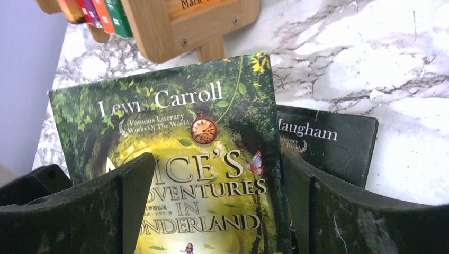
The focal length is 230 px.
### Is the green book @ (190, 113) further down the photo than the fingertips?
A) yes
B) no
B) no

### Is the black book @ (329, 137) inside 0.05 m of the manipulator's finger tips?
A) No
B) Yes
A) No

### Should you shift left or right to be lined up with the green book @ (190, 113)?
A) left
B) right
A) left

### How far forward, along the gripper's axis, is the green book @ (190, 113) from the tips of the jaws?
14 mm

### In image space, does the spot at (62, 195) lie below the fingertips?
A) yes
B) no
A) yes

